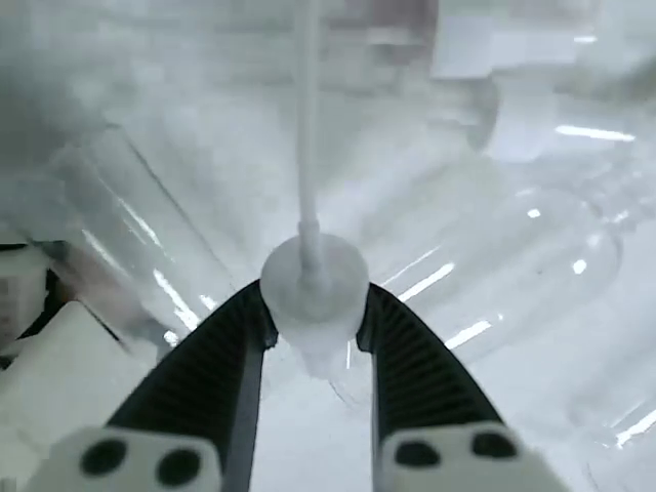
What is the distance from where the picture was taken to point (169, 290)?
183 millimetres

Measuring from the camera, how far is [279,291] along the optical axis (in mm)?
118

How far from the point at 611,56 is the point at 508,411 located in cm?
14.6

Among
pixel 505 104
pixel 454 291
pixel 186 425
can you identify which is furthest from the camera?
pixel 454 291

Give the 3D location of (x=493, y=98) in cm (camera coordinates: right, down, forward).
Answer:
(4.8, -4.5, 14.3)

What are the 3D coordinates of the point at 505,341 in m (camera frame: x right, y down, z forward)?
(0.068, 0.039, 0.188)

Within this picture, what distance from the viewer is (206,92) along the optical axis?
150 mm

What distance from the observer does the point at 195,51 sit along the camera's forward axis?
145 mm

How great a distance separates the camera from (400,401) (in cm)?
9.0

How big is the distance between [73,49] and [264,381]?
0.473 feet

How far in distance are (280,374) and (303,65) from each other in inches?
4.98

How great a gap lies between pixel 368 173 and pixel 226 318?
0.07 m

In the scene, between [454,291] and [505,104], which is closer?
[505,104]

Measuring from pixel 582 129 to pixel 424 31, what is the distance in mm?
60

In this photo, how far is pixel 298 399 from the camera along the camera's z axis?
0.680 ft

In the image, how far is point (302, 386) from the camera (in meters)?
0.20

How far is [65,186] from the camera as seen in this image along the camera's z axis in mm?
165

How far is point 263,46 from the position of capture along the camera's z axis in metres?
0.14

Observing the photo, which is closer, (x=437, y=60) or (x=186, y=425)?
(x=186, y=425)

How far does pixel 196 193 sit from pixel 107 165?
31 millimetres

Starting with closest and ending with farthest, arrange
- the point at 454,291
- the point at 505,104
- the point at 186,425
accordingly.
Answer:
1. the point at 186,425
2. the point at 505,104
3. the point at 454,291

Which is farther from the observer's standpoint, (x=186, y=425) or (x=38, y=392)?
(x=38, y=392)

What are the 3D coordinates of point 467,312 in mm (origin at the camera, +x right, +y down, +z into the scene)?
(51, 26, 182)
